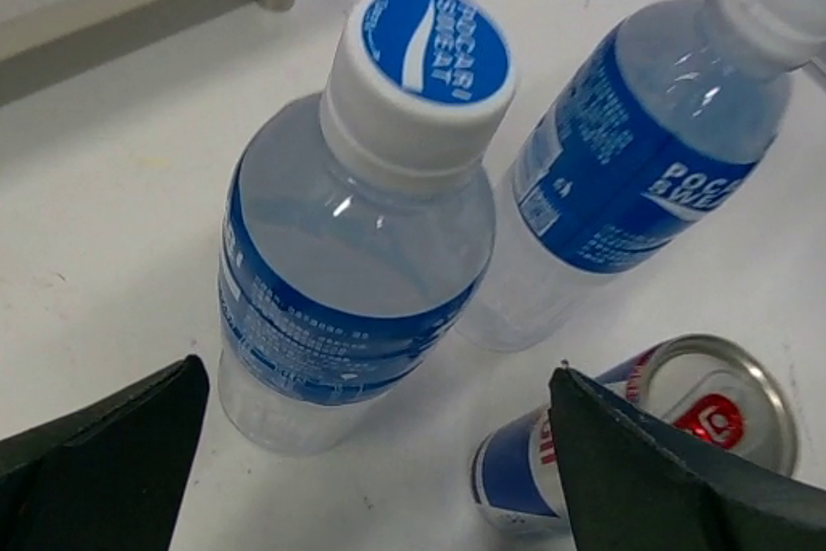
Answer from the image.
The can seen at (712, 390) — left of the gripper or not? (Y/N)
N
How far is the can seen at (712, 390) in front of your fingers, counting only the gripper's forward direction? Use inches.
That'd be 0.6 in.
